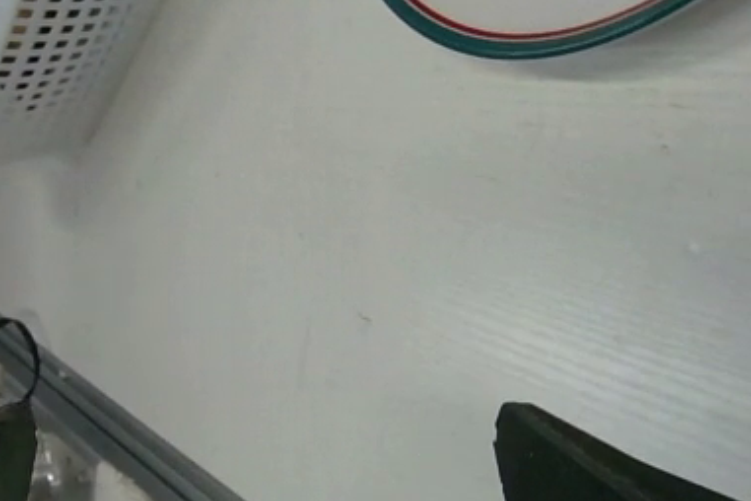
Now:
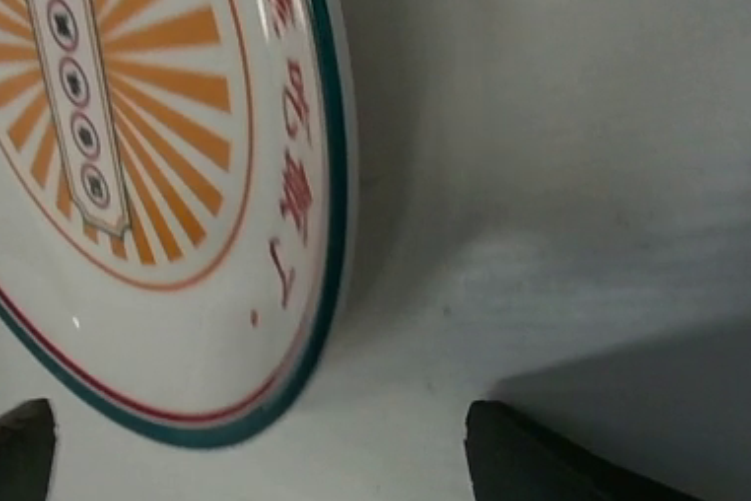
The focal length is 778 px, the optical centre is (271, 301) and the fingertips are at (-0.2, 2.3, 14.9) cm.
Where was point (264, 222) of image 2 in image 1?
out of view
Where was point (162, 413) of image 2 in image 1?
[482, 32]
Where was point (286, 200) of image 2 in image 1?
out of view
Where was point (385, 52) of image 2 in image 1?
out of view
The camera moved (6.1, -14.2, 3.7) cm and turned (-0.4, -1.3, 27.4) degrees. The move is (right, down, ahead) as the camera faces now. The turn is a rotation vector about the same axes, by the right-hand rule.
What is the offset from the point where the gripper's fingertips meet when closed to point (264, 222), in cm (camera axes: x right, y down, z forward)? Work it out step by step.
Same point in image 1: out of view, so can't triangulate
Depth by eye ≈ 16.1 cm
Right of the camera = (x − centre x) × depth ÷ focal length = (264 − 271) × 16.1 ÷ 778 = -0.1 cm
Down from the camera = (y − centre y) × depth ÷ focal length = (222 − 301) × 16.1 ÷ 778 = -1.6 cm
From the fingertips = (right, down, depth) − fingertips = (-0.1, -1.6, 16.1) − (-0.2, 2.3, 14.9) = (0.1, -3.9, 1.2) cm
Is that point where the fingertips would close? no
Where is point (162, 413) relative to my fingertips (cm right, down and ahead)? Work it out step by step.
Same point in image 1: (482, 32)
Lens distortion: small
With the camera's turn undone = (482, 32) rotated by (0.4, 1.3, -27.4) degrees = (351, -47)
Shift in y = -47 − 413 = -460 px
Pixels from centre = -47 − 301 = -348 px
Depth = (focal length × move down − pixels from centre × move ahead) ÷ shift = (778 × (-14.2) − (-348) × 3.7) ÷ (-460) = (-11047.6 − (-1287.6)) ÷ (-460) = -9760 ÷ (-460) = 21.2 cm
Right of the camera = (x − centre x) × depth ÷ focal length = (162 − 271) × 21.2 ÷ 778 = -3.0 cm
Down from the camera = (y − centre y) × depth ÷ focal length = (413 − 301) × 21.2 ÷ 778 = 3.1 cm
From the fingertips = (right, down, depth) − fingertips = (-3.0, 3.1, 21.2) − (-0.2, 2.3, 14.9) = (-2.8, 0.8, 6.3) cm
Is that point where the fingertips would close? no
